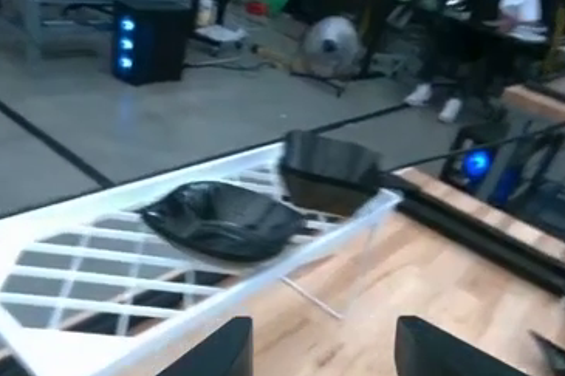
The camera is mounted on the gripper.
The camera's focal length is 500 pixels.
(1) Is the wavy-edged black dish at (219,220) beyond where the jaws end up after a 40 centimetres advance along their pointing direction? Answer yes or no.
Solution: no
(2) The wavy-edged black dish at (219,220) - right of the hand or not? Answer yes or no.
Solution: no
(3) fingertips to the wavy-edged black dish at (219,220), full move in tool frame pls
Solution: left 5.6 centimetres, down 4.3 centimetres, forward 24.8 centimetres
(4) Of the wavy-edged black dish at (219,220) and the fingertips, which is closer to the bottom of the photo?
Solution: the fingertips
